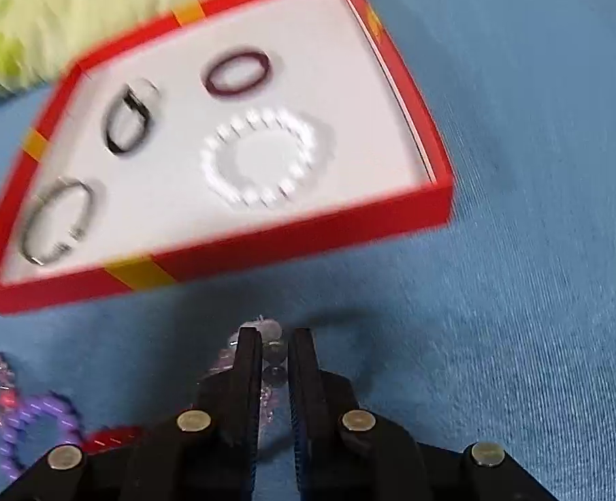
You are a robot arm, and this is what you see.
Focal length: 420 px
(1) Tell me how far into the scene the spot at (389, 307) sits, measured from the camera. (in inches)
Solution: 6.4 in
(2) Please determine how far apart the spot at (472, 167) and the spot at (592, 90) are. (in inches)
Solution: 4.3 in
(3) Guess how far the spot at (379, 393) is from the lens. (in inches)
Solution: 5.7 in
(4) Find the real distance, not the image one, between the spot at (602, 388) and the spot at (39, 49). (in inches)
Solution: 20.9 in
